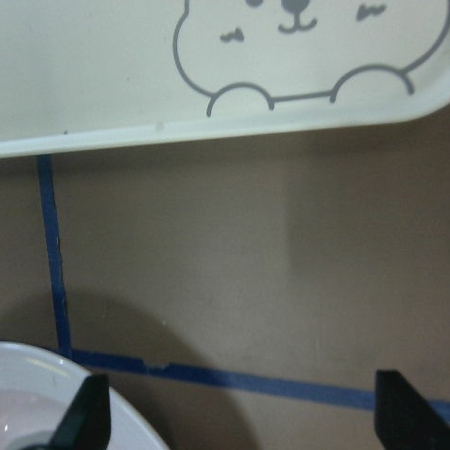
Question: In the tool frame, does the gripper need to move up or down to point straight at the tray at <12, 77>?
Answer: up

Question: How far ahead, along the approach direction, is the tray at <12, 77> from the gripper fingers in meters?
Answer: approximately 0.101 m

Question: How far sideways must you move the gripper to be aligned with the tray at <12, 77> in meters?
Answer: left 0.122 m

